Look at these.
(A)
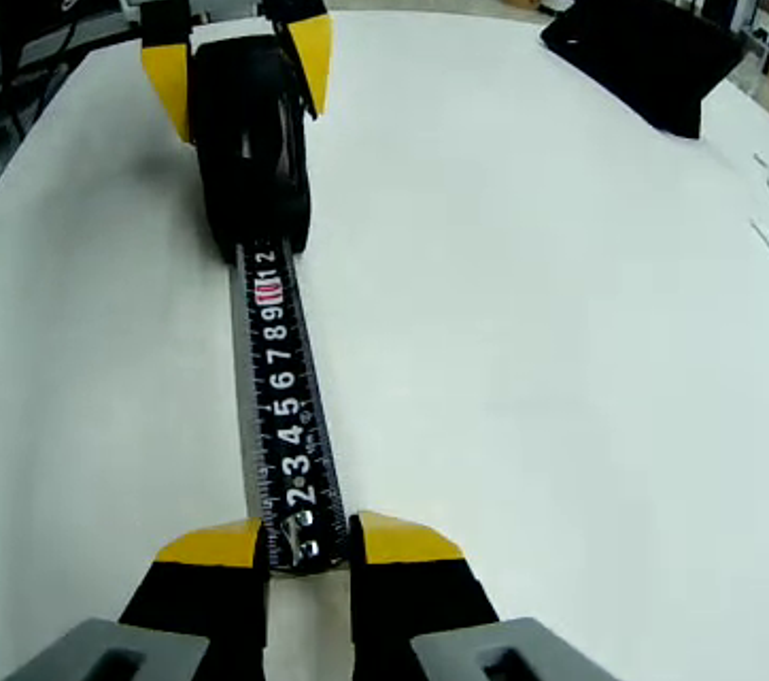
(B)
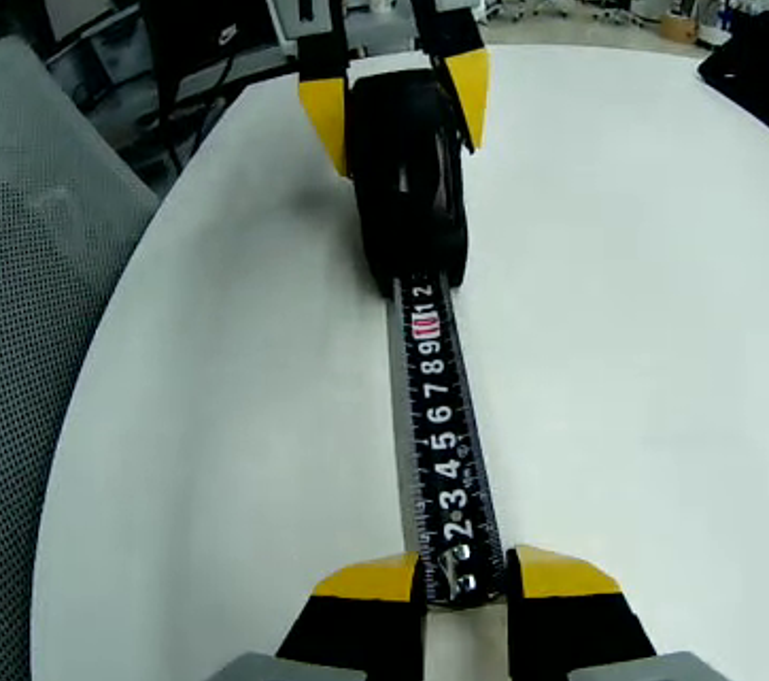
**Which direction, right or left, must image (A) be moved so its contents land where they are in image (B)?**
right

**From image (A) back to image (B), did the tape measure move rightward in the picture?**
yes

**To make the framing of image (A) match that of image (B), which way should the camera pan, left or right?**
left

